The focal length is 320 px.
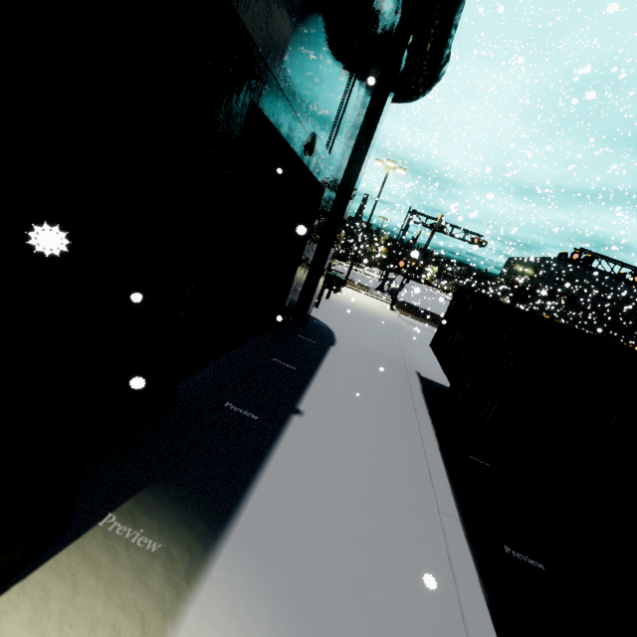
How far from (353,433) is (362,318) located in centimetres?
1113

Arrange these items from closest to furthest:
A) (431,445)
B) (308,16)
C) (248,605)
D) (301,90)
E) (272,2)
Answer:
1. (248,605)
2. (272,2)
3. (308,16)
4. (301,90)
5. (431,445)

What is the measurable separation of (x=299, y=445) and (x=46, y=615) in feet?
11.0

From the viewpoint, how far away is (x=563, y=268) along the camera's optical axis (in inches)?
2339

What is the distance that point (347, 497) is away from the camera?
14.9 ft

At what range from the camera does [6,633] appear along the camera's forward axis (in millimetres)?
2199

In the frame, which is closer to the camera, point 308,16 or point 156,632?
point 156,632

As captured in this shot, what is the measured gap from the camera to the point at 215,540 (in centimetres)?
330

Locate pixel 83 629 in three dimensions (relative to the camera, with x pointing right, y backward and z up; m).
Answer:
(-1.74, -2.36, -2.30)

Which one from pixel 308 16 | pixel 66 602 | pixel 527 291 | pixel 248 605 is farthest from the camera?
pixel 527 291

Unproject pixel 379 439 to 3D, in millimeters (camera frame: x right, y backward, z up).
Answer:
(1214, -6316, -2398)

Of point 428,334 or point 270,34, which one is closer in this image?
point 270,34

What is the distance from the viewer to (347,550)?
12.3ft

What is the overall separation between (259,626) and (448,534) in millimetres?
2986

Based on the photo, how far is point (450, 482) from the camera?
614 cm

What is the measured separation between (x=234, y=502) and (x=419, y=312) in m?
26.9

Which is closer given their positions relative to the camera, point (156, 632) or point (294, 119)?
point (156, 632)

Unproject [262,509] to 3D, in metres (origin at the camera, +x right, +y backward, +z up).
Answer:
(-0.68, -3.86, -2.31)

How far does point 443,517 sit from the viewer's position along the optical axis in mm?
4840

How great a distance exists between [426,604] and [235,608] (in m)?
2.11

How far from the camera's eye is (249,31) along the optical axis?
3348 millimetres

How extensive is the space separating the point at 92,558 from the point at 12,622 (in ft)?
1.83

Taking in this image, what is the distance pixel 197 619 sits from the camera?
8.69 ft
